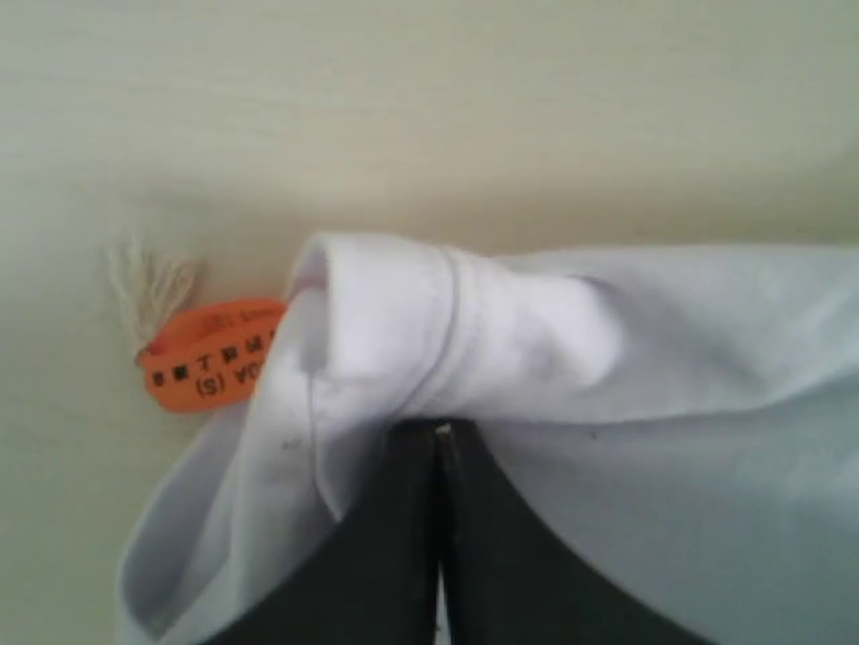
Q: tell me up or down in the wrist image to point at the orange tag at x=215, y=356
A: Up
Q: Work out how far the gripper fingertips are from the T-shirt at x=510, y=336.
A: 30mm
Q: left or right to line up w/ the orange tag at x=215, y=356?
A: Left
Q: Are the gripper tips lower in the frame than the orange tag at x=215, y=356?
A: Yes
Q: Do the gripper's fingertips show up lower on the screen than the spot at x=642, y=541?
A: No
